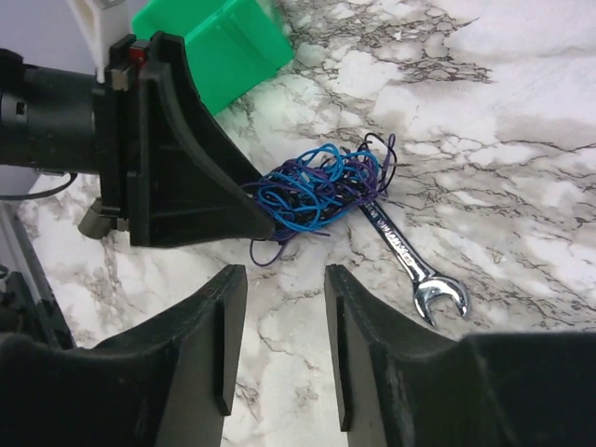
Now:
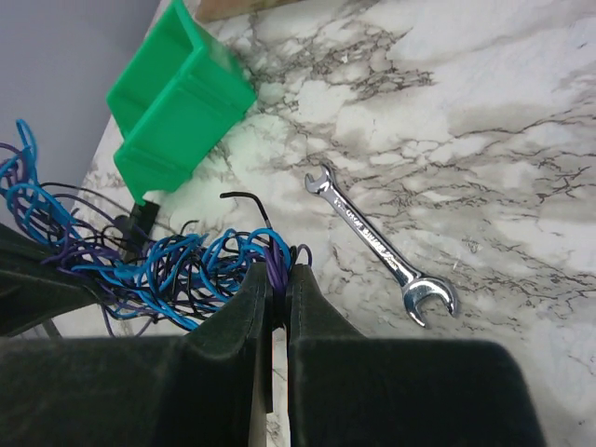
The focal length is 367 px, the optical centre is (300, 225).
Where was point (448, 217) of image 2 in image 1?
[476, 222]
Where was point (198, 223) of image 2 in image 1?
hidden
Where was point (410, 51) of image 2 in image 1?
[470, 42]
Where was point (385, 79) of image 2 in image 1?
[437, 66]
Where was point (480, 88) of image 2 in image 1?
[539, 97]
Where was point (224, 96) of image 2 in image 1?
[262, 47]
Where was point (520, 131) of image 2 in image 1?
[571, 150]
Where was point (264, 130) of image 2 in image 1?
[295, 93]
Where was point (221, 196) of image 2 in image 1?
hidden
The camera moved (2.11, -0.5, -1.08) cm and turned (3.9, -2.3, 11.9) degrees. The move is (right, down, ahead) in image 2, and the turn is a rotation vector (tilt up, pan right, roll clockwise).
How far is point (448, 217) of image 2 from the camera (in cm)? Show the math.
Same point in image 1: (476, 222)
Lens distortion: small
Without the rotation = (476, 222) rotated by (-3.9, 2.3, -11.9) degrees = (492, 209)
Parallax in x = 492 - 448 = 44 px
Pixels from centre = 492 - 300 = 192 px
Depth = (focal length * move right - pixels from centre * move ahead) / parallax = (367 * 2.11 - 192 * (-1.08)) / 44 = (774.37 - (-207.36)) / 44 = 981.73 / 44 = 22.3 cm
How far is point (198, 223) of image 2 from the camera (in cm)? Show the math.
Same point in image 1: hidden, so can't triangulate
Depth by eye: about 37.0 cm
